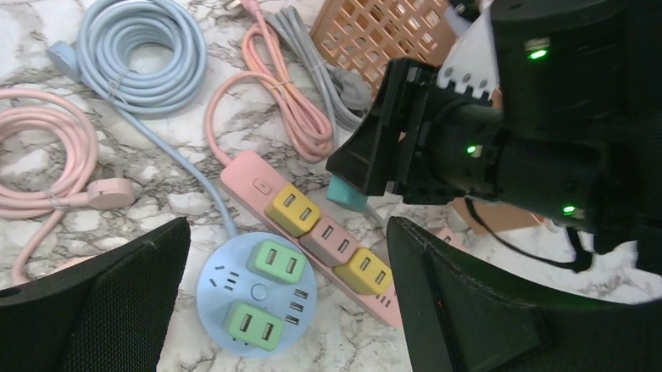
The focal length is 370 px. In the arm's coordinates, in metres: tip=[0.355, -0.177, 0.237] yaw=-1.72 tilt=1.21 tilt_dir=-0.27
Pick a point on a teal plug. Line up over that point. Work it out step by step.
Teal plug: at (343, 195)
Where the gripper would land: (231, 265)
Gap right in the picture ≈ 0.087 m
Gap up in the picture ≈ 0.056 m
Picture right, in the arm's axes = (cos(yaw), sin(yaw)) = (cos(-1.72), sin(-1.72)) = (-0.149, -0.989)
Picture up, in the arm's axes = (-sin(yaw), cos(yaw)) = (0.989, -0.149)
Move = gap right × picture right + gap up × picture up = 0.087 × (-0.149, -0.989) + 0.056 × (0.989, -0.149) = (0.042, -0.094) m
New position = tip + move = (0.355, -0.177) + (0.042, -0.094) = (0.397, -0.271) m
Distance to move = √(0.042² + (-0.094)²) = 0.103 m
Already lined up (within 0.02 m)? 0.103 ≥ 0.02, so no
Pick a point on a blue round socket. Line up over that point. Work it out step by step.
Blue round socket: at (229, 284)
Where the gripper would land: (231, 265)
Gap right in the picture ≈ -0.002 m
Gap up in the picture ≈ -0.016 m
Picture right, in the arm's axes = (cos(yaw), sin(yaw)) = (cos(-1.72), sin(-1.72)) = (-0.149, -0.989)
Picture up, in the arm's axes = (-sin(yaw), cos(yaw)) = (0.989, -0.149)
Move = gap right × picture right + gap up × picture up = -0.002 × (-0.149, -0.989) + (-0.016) × (0.989, -0.149) = (-0.016, 0.004) m
New position = tip + move = (0.355, -0.177) + (-0.016, 0.004) = (0.339, -0.173) m
Distance to move = √((-0.016)² + 0.004²) = 0.016 m
Already lined up (within 0.02 m)? 0.016 < 0.02, so yes
